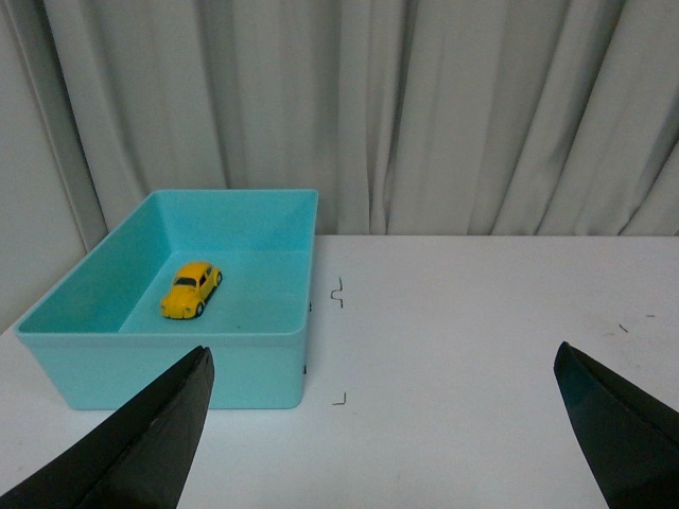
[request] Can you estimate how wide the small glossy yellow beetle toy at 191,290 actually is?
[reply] 1.7 inches
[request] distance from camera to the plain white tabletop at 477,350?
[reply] 18.8 inches
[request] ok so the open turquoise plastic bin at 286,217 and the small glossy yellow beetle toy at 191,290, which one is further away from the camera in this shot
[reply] the open turquoise plastic bin
